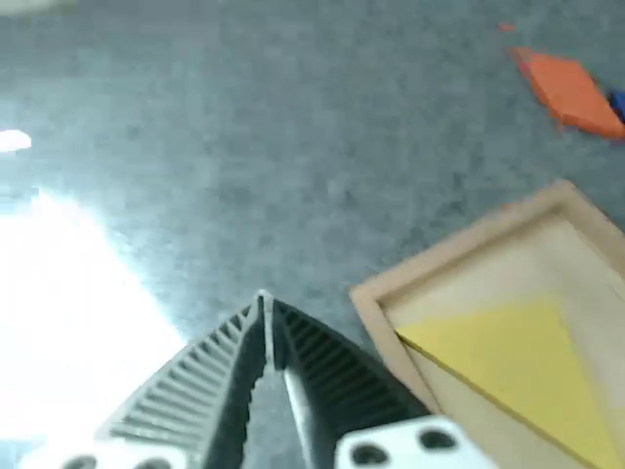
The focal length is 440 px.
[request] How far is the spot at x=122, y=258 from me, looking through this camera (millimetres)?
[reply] 254 millimetres
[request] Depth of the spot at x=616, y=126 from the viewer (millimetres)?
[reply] 219 millimetres
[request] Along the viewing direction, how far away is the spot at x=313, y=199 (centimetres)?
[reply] 24.5 centimetres
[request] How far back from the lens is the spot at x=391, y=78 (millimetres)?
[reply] 274 millimetres
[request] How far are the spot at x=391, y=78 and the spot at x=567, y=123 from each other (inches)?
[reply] 4.0 inches
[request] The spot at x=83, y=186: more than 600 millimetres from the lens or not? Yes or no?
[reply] no
